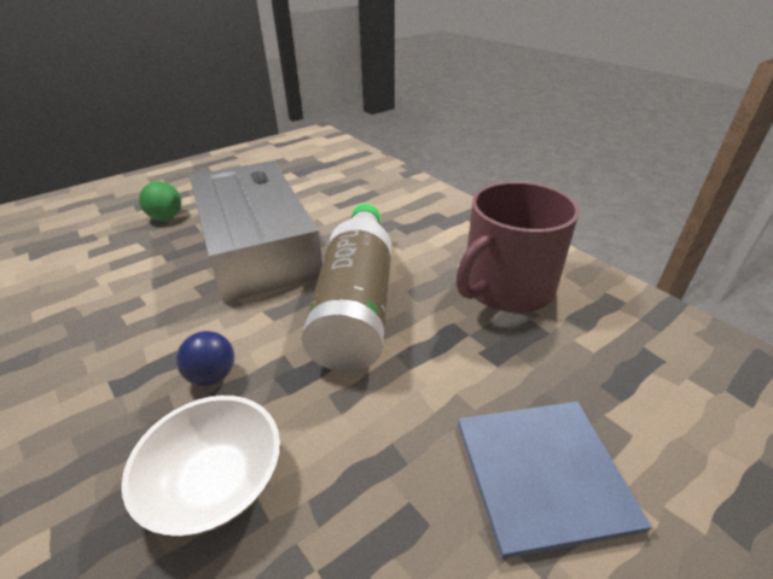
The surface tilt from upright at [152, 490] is 42°.
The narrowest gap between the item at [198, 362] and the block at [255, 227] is 6.7 centimeters.
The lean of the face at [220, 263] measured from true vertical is 0°.
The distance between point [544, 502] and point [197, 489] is 20.2 centimeters.
